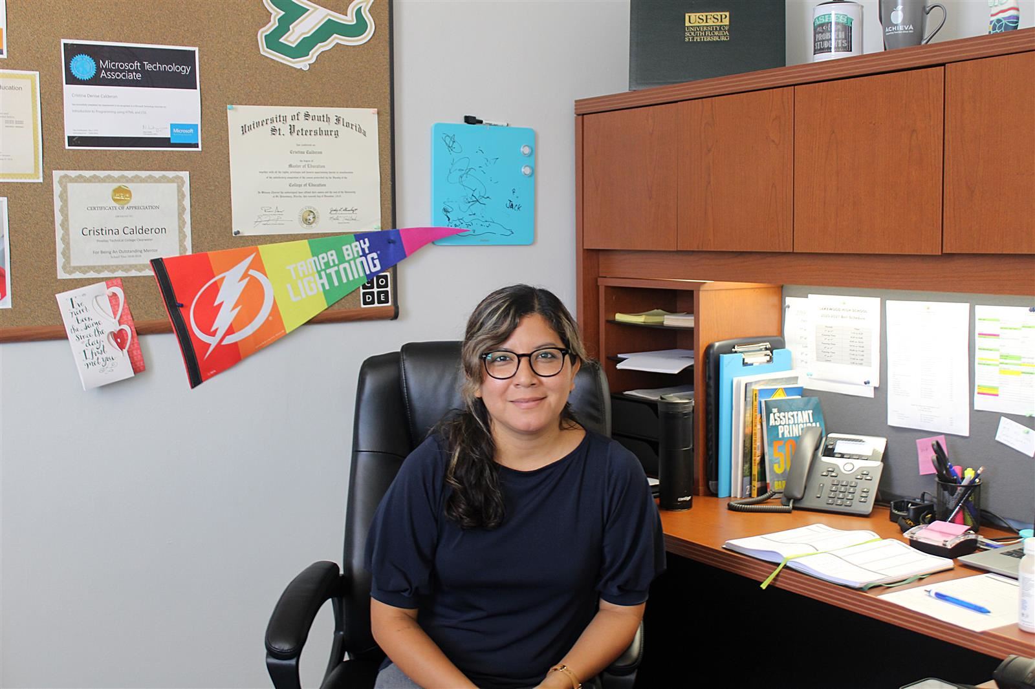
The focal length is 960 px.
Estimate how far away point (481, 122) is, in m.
2.516
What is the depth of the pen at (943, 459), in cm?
208.2
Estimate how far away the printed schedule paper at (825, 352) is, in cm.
240.8
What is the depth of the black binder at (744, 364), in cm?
235.9
